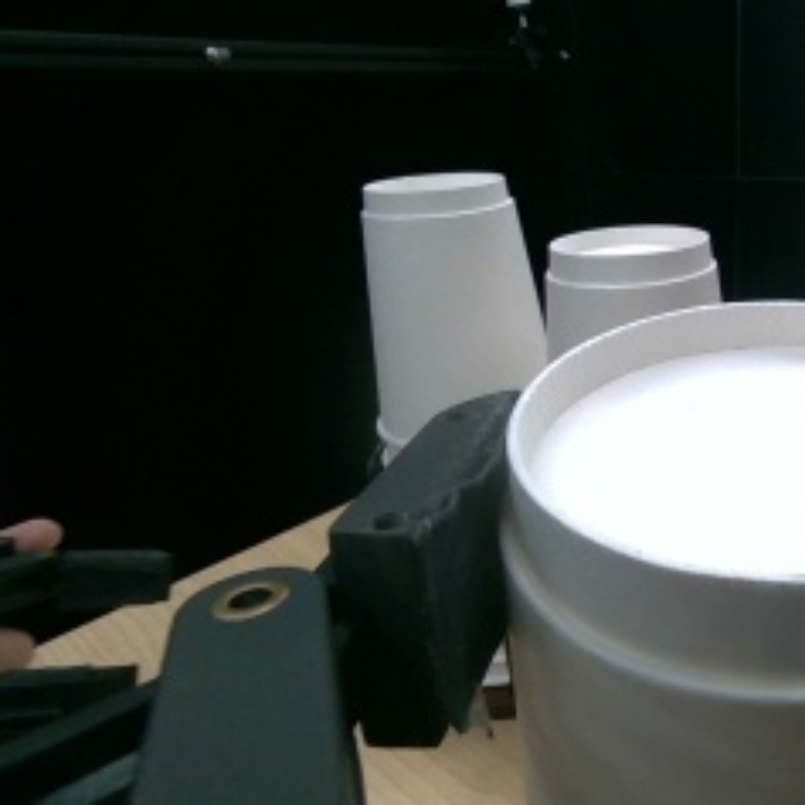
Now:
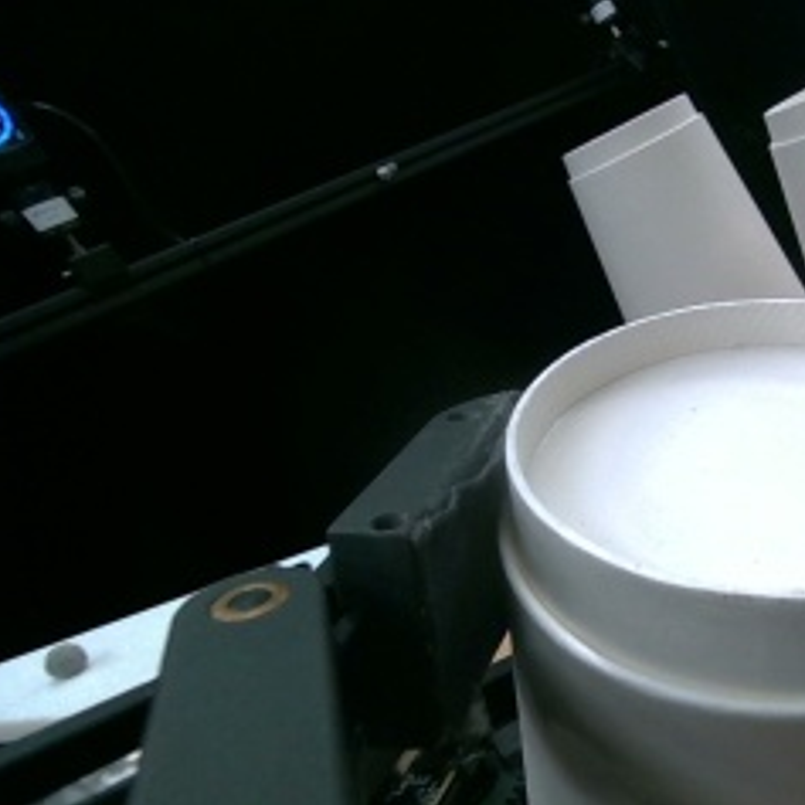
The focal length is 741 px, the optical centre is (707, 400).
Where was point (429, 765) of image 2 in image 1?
out of view
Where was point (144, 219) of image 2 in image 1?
out of view
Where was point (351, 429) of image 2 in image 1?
[61, 309]
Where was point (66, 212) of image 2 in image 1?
out of view
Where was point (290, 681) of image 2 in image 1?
on the gripper
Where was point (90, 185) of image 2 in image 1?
out of view
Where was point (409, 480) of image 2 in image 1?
on the gripper
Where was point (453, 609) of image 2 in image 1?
on the gripper
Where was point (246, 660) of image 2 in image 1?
on the gripper
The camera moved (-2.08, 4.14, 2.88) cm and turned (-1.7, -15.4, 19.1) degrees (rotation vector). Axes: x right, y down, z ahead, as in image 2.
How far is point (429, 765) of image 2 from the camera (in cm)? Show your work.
In image 1: out of view, so can't triangulate
Depth ≈ 16.0 cm
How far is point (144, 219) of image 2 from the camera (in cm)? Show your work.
In image 1: out of view, so can't triangulate
Depth ≈ 91.3 cm
